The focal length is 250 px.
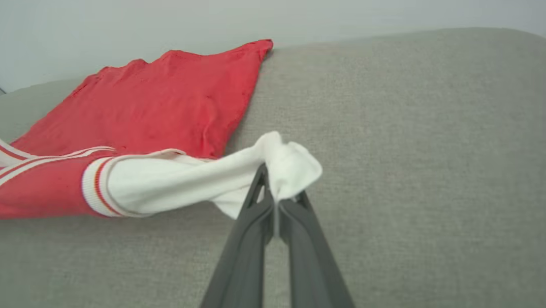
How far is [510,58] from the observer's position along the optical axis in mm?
280

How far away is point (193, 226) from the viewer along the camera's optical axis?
207 mm

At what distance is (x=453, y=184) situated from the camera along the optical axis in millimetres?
192

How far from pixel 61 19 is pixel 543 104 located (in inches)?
34.32

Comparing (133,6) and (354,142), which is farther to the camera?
(133,6)

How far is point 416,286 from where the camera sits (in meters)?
0.16

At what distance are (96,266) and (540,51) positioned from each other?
535 millimetres

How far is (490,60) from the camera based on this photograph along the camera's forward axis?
28.0 centimetres

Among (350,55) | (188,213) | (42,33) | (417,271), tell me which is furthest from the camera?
(42,33)

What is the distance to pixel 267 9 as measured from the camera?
0.50 meters

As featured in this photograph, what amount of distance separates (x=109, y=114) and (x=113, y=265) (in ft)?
0.72

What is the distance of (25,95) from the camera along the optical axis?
467 millimetres

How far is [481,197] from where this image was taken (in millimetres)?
182

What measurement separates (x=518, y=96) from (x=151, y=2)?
62.9 cm

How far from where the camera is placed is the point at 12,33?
602 millimetres

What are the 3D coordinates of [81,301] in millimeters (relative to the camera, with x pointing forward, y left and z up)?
(190, 154, -118)

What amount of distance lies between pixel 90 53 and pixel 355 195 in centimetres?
74.3

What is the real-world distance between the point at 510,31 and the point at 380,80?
0.23 metres

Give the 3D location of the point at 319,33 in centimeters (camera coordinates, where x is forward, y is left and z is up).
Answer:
(52.6, -9.8, 25.6)

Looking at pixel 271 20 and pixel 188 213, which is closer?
pixel 188 213

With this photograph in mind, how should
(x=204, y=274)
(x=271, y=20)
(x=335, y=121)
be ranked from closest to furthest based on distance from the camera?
(x=204, y=274) < (x=335, y=121) < (x=271, y=20)

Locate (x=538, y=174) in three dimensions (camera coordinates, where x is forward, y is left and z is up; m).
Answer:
(0.185, -0.209, -0.016)

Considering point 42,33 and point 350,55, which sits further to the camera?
point 42,33
